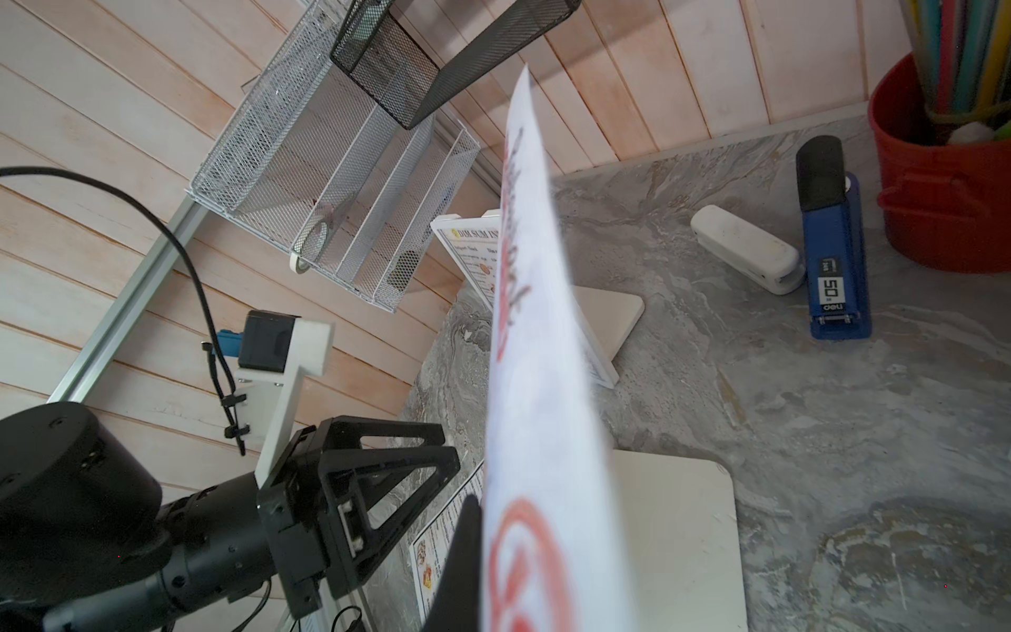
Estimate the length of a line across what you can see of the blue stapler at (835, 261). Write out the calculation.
Real size ~ 15.2 cm
Edge pixels: (824, 136), (842, 339)
Size in pixels = sqrt((842 - 824)**2 + (339 - 136)**2) = 204 px
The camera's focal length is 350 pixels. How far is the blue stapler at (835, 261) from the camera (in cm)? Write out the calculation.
Distance from the camera = focal length * real size / size in pixels = 350 * 15.2 / 204 = 26.1 cm
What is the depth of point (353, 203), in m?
0.57
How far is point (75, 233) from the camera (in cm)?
46.4
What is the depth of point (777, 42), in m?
0.35
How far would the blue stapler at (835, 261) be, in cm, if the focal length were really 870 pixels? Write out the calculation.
Distance from the camera = focal length * real size / size in pixels = 870 * 15.2 / 204 = 64.8 cm
